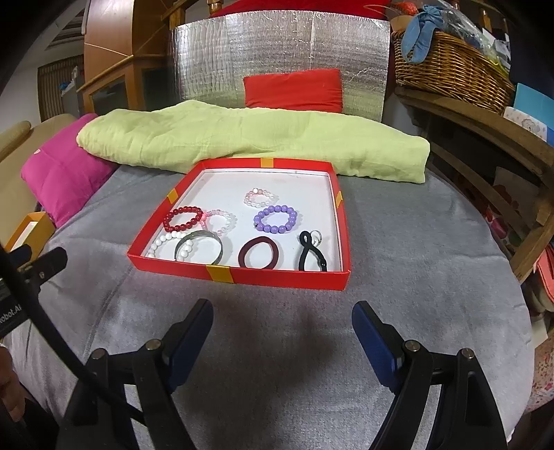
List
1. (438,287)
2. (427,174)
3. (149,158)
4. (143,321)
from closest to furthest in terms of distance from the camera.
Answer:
(143,321) → (438,287) → (149,158) → (427,174)

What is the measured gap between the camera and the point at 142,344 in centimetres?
16.1

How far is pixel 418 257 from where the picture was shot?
247 millimetres

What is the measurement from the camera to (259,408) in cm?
12.9

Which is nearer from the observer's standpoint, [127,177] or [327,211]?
[327,211]

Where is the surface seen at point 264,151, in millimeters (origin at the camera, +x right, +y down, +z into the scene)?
(-32, -182, 389)

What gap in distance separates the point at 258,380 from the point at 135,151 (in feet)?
1.56

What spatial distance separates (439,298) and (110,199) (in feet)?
2.02

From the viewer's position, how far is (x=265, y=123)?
0.40 metres

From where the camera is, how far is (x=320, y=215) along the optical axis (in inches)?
11.69

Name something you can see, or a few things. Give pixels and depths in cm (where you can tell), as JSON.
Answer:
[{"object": "pale pink bracelet", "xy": [260, 197]}, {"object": "purple bead bracelet", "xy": [276, 218]}, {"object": "black clip", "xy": [312, 256], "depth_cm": 23.9}, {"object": "white bead bracelet", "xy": [163, 244]}, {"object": "maroon hair band", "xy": [259, 257]}, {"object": "red bead bracelet", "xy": [184, 218]}]

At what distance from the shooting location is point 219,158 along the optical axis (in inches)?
15.37

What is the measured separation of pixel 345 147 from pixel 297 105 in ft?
1.59

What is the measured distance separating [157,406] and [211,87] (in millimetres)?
1093

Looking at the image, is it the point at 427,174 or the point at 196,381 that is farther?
the point at 427,174

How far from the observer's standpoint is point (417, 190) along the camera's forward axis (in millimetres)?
381

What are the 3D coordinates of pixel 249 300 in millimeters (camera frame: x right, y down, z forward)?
(-31, 56, 204)

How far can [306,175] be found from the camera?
15.11 inches
